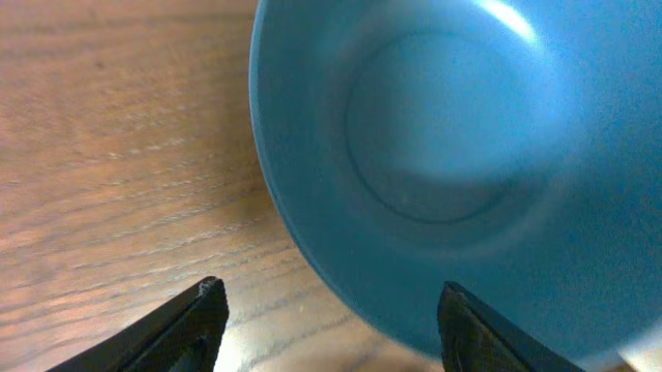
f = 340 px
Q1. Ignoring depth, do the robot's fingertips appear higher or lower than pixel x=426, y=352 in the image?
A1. higher

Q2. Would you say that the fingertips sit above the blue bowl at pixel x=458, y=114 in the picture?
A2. no

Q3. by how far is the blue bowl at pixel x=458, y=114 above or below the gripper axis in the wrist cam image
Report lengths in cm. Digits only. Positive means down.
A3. -3.4

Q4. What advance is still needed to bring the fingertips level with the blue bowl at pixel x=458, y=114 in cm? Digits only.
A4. 9.3

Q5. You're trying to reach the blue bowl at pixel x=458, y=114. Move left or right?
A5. right

